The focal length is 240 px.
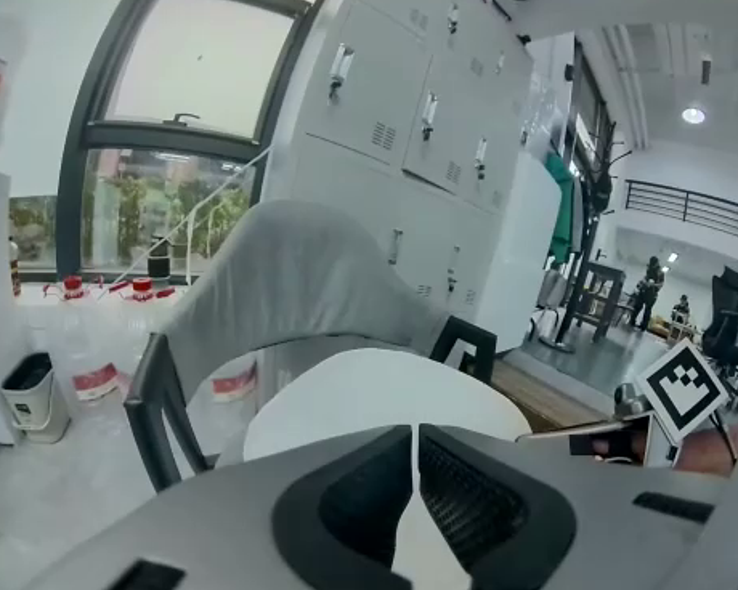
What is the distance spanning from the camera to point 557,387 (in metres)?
1.016

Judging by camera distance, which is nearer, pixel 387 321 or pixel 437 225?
pixel 387 321

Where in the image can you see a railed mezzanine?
(721,214)

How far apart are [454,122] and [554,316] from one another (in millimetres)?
2370

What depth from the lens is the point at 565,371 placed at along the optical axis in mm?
1043

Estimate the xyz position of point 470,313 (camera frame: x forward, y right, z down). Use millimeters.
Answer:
(1082, 483, 87)

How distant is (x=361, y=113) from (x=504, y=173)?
27.53 inches

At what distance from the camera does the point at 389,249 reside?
2.495ft

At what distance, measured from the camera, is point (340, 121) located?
56.4 centimetres

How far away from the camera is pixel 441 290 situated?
937mm

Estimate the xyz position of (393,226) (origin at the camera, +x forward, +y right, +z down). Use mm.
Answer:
(743, 74, -214)

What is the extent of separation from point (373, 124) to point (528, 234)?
91.7cm

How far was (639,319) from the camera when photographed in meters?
2.939

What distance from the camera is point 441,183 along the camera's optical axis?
0.773 m

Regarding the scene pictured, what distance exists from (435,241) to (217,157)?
44.51 inches

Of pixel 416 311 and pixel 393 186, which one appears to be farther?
pixel 393 186

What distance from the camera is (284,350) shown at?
0.693m
